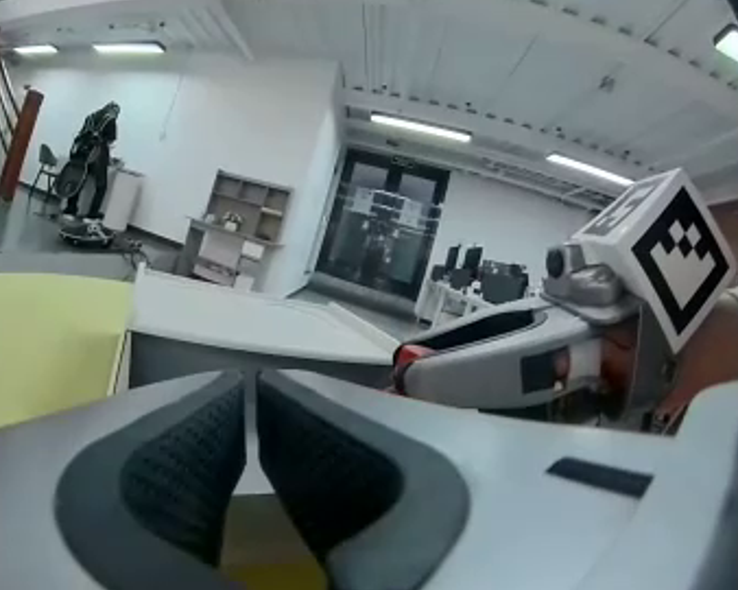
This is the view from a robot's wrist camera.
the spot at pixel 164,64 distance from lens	296.7 cm
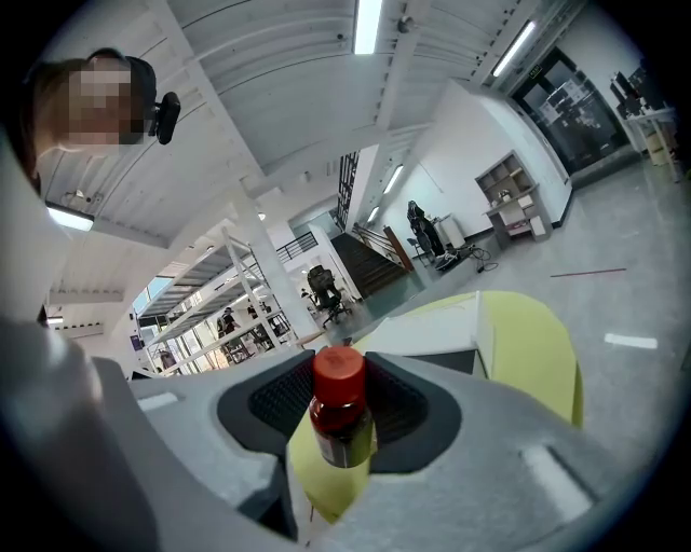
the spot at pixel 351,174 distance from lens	446.9 cm
